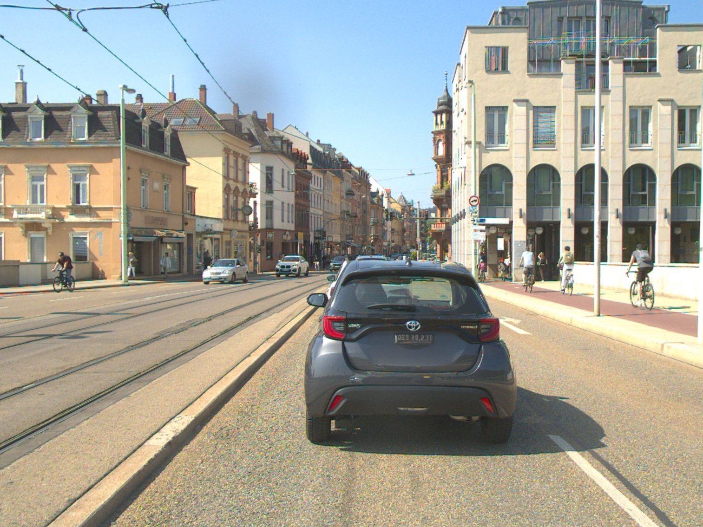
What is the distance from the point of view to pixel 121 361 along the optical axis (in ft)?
35.3

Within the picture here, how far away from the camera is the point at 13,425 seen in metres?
6.68

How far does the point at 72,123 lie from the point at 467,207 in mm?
25154

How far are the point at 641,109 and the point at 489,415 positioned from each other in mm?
42816

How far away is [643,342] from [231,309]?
38.9 feet

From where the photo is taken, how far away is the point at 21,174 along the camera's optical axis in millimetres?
48492

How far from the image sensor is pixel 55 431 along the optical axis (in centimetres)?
640

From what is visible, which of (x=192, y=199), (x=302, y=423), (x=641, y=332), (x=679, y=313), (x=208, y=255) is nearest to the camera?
(x=302, y=423)

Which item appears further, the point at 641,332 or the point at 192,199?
the point at 192,199

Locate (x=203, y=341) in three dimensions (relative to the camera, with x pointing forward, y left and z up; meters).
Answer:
(13.22, 2.57, -1.30)

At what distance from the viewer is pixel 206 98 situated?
7208cm

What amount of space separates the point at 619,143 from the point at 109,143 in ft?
102

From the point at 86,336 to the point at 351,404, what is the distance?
9781 mm

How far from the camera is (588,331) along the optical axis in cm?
1613

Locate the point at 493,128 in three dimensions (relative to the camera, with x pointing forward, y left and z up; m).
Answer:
(44.70, -8.54, 7.72)

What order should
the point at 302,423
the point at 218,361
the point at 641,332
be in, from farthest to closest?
the point at 641,332
the point at 218,361
the point at 302,423

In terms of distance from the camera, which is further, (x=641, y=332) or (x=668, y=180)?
(x=668, y=180)

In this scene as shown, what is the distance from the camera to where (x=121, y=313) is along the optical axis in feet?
65.5

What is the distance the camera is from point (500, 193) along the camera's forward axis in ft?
147

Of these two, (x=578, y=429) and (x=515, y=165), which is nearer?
(x=578, y=429)

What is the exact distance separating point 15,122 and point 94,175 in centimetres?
629

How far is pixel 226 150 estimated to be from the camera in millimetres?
67721

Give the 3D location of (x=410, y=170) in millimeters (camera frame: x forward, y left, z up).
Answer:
(69781, -5563, 8255)
